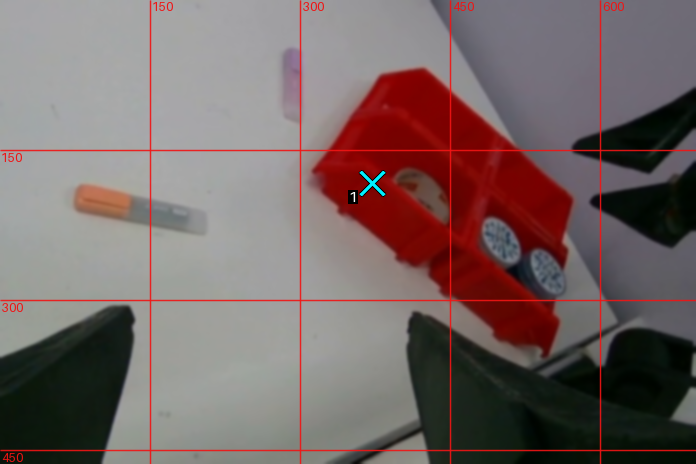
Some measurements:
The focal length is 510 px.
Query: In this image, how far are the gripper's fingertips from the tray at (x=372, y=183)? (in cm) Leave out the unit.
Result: 41.0
